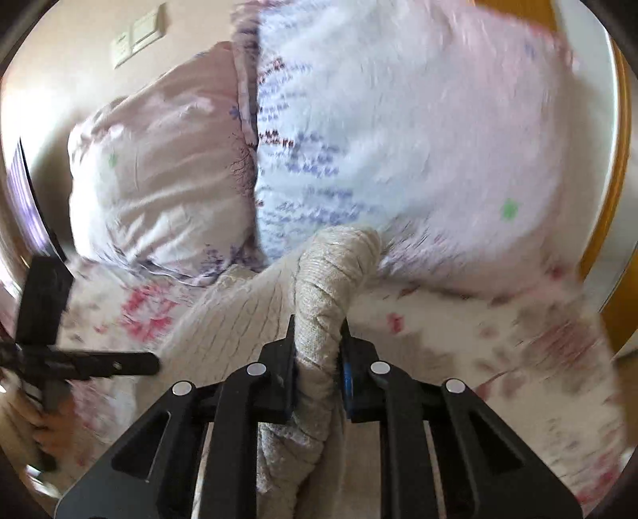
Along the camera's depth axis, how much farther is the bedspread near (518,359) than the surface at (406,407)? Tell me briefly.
0.134 m, approximately.
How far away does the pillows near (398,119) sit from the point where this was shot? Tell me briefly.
I'd estimate 0.197 m.
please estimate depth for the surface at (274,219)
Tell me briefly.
The camera is 0.294 m from the surface at (274,219).
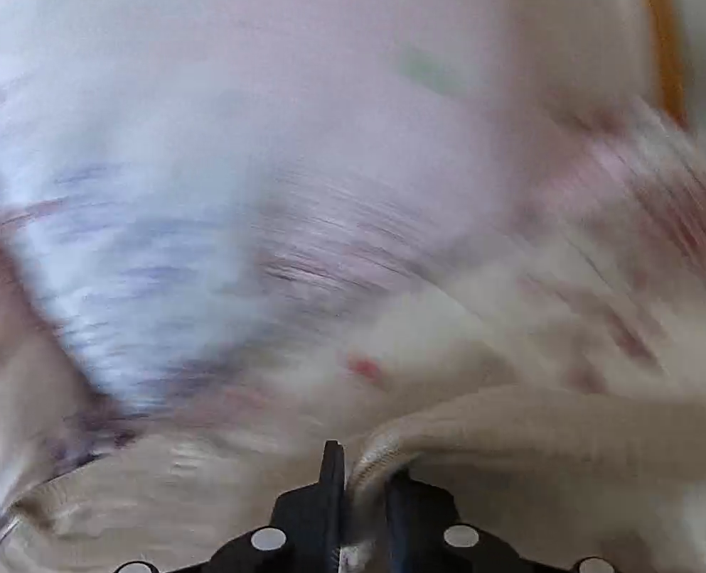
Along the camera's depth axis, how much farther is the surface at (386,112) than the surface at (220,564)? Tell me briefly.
0.173 m, approximately.
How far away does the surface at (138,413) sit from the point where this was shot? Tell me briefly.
I'd estimate 0.294 m.
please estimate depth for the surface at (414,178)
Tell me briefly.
The camera is 0.258 m from the surface at (414,178).
